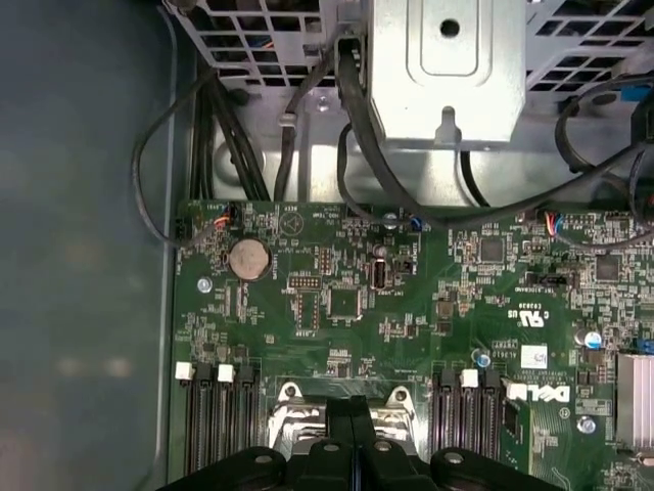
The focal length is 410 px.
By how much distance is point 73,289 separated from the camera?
13.4 cm

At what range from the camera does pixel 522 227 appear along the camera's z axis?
0.205m

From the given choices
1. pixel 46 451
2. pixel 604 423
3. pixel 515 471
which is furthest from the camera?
pixel 604 423

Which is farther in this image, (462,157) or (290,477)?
(462,157)

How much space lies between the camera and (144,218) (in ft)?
0.572

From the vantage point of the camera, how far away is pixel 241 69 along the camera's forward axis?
19.8cm

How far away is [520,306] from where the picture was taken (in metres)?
0.204

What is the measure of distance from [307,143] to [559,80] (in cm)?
13.0

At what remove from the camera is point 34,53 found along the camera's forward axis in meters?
0.115

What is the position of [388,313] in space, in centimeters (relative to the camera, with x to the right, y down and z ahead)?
(3.2, 3.2, 20.6)

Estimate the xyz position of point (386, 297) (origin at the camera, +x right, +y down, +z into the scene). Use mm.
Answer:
(31, 24, 206)

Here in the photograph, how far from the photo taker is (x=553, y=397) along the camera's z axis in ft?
0.662

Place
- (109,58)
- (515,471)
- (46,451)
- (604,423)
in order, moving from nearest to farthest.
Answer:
(515,471) < (46,451) < (109,58) < (604,423)

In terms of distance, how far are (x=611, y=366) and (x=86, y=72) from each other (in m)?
0.263

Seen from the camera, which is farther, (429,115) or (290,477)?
(429,115)

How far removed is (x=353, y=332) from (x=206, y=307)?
7.6 centimetres

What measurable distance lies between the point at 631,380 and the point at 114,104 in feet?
0.849

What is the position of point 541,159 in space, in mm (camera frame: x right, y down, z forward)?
(117, -49, 219)

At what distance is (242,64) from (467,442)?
0.214 m

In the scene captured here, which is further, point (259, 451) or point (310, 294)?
point (310, 294)

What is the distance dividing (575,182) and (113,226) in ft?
0.670

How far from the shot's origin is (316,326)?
20.7cm

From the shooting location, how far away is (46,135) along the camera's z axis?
12.0cm
